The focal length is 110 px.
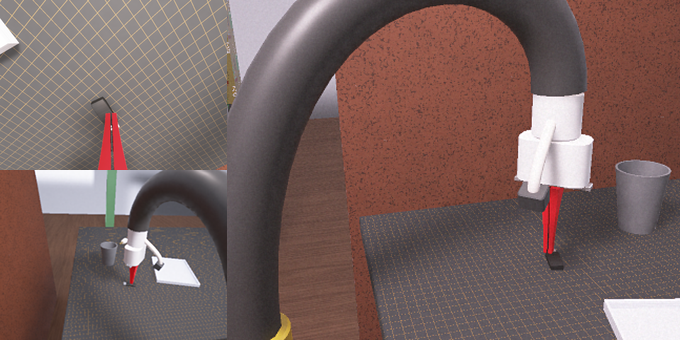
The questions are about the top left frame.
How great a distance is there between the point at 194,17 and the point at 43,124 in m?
0.217

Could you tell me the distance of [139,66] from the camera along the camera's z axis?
0.123m

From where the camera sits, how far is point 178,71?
0.417 ft

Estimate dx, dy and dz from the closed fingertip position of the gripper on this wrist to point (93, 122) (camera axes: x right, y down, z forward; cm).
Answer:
(-2.5, 1.5, 2.5)

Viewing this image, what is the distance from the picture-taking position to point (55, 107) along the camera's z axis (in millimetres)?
138

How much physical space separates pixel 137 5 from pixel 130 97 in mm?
97

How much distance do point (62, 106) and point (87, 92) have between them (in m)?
0.038

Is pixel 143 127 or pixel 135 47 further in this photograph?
pixel 143 127

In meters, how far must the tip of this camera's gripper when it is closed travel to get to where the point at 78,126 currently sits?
0.058

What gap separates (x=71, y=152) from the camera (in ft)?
0.557

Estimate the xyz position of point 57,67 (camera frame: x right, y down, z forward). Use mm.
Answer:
(-61, -20, 119)

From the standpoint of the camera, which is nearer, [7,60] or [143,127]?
[7,60]

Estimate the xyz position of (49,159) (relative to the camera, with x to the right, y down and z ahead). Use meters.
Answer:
(-0.103, 0.120, 0.174)

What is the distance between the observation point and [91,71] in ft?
0.402

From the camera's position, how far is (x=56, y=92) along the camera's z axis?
13.0 cm

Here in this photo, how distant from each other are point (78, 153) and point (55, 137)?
4.7 cm

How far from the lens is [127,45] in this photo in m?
0.114

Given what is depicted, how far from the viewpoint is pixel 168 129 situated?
16.1cm

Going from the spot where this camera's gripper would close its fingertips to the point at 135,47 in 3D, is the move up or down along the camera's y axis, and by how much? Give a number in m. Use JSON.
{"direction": "up", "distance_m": 0.076}

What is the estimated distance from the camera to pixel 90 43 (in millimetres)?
111

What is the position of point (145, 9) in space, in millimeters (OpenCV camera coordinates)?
(30, -72, 102)

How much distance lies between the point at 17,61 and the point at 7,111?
7.1 centimetres

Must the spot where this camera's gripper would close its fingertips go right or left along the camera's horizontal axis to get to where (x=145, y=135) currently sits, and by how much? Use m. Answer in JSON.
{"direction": "right", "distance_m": 0.052}

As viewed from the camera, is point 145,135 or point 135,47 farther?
point 145,135

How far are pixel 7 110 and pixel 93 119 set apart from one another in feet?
0.358
